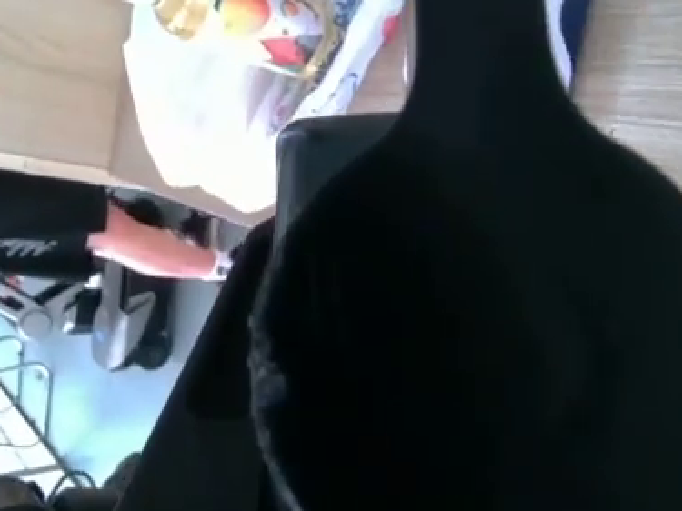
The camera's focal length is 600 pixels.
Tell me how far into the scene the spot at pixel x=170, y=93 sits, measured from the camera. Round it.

Approximately 0.5 meters.

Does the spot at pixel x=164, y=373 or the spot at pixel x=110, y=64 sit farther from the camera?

The spot at pixel x=164, y=373.

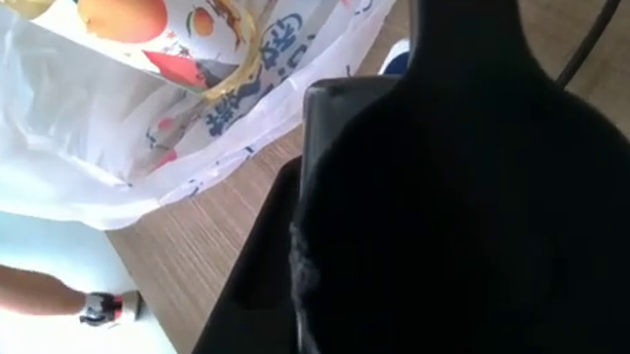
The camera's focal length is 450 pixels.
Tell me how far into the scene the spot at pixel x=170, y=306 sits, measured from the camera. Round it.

Approximately 0.3 meters.

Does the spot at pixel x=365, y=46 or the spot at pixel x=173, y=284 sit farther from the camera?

The spot at pixel x=173, y=284.

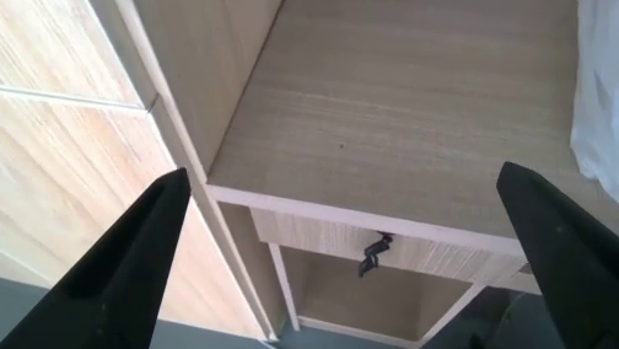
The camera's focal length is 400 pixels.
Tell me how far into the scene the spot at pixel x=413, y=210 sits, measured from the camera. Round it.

Approximately 0.4 meters.

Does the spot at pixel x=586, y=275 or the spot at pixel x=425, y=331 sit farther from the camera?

The spot at pixel x=425, y=331.

